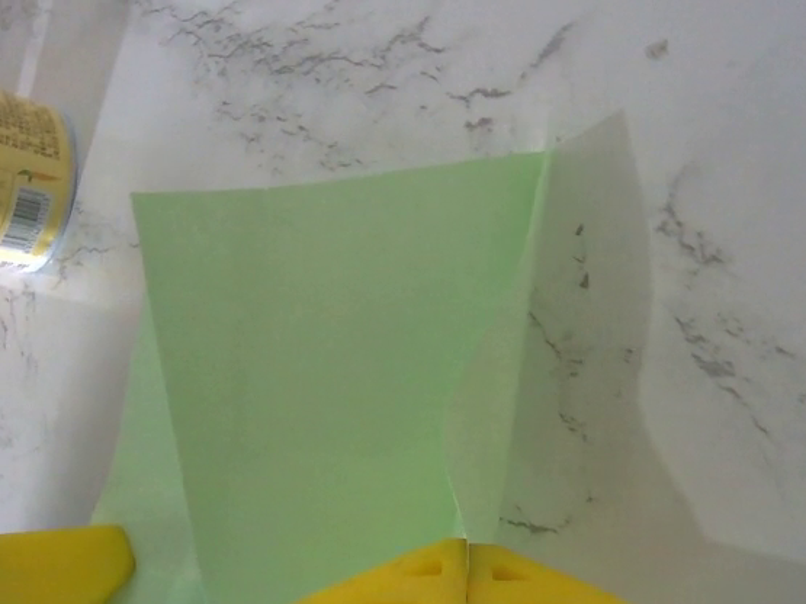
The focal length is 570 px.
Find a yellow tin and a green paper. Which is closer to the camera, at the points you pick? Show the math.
Yellow tin: pixel (37, 138), depth ≈ 22.8 cm
Green paper: pixel (340, 320), depth ≈ 13.6 cm
Depths: 13.6 < 22.8
Closer: green paper
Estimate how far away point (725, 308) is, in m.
0.10
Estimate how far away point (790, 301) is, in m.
0.09
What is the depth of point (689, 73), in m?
0.10
